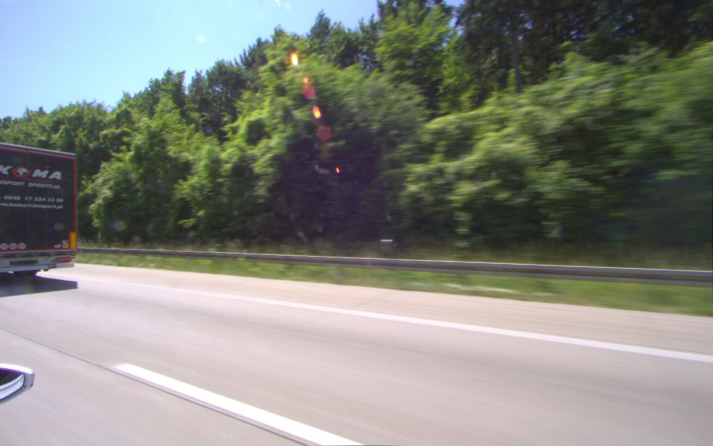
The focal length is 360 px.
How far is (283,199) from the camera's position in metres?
17.5

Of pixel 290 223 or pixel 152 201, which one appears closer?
pixel 290 223

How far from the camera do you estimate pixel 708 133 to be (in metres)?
9.80

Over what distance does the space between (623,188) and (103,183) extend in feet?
98.8

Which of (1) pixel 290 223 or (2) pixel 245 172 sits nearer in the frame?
(1) pixel 290 223

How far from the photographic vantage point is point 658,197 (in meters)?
10.6

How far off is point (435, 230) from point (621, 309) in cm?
736

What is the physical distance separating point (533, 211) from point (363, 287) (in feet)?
21.1

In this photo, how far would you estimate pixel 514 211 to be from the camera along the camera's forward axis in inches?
498

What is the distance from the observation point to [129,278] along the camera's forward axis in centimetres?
1259

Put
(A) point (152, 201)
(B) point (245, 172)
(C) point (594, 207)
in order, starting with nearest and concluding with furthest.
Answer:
(C) point (594, 207) → (B) point (245, 172) → (A) point (152, 201)

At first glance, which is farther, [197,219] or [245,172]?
[197,219]

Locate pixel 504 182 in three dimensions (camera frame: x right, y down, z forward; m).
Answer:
(5.19, -1.60, 12.82)

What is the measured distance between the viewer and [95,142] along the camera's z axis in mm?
32403

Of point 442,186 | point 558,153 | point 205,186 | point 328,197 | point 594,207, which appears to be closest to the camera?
point 594,207

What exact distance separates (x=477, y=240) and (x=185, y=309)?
9233 millimetres

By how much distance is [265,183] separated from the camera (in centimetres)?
1805

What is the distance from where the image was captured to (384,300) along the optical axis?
854 centimetres

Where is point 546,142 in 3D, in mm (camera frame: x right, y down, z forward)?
(6528, -2893, 12551)

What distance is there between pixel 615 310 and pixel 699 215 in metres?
5.91

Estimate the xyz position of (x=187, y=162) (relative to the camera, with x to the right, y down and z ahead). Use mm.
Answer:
(-10975, -4171, 23660)

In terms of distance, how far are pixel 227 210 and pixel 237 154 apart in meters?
3.50

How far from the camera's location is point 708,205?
10106mm
